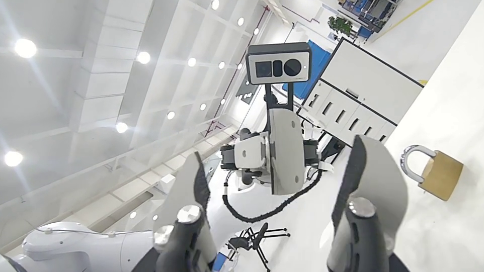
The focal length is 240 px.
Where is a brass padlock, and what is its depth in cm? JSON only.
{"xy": [439, 177], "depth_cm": 27.4}
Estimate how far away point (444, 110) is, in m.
0.380
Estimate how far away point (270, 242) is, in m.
3.823
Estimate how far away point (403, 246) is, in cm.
30.8
